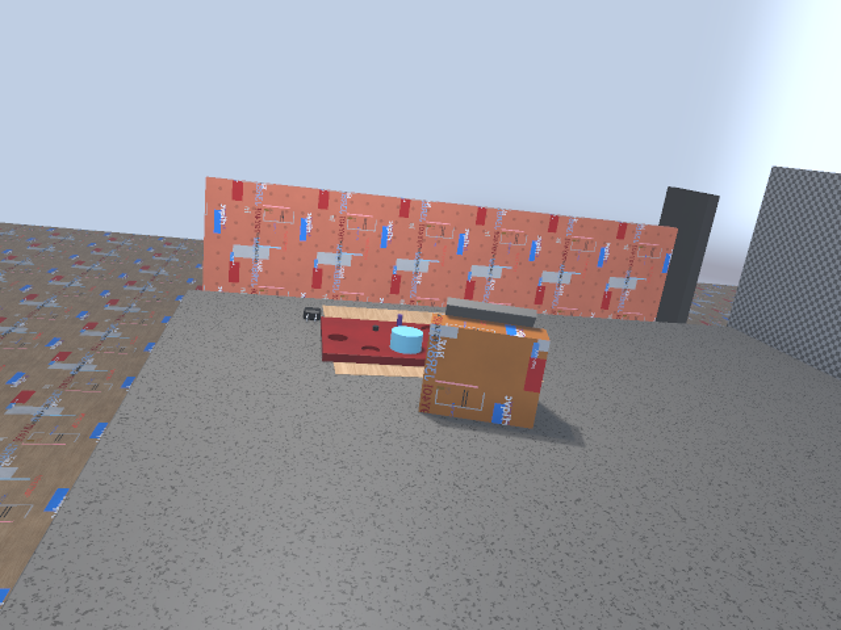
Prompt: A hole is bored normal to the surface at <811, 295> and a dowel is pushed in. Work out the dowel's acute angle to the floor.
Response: 0 deg

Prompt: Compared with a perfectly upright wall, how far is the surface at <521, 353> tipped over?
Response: 0 deg

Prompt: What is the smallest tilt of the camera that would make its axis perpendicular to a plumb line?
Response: 17 deg

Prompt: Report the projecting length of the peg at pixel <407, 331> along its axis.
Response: 2.5cm

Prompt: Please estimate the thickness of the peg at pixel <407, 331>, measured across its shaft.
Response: 4.4cm

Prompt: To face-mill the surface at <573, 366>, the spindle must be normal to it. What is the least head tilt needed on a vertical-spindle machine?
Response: 0 deg

